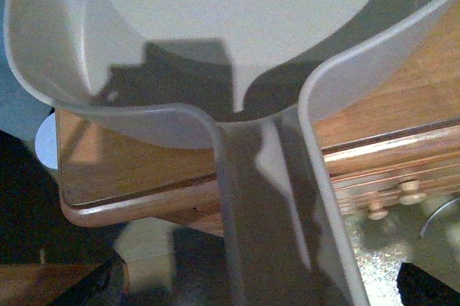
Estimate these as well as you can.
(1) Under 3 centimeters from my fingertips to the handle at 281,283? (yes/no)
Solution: Yes
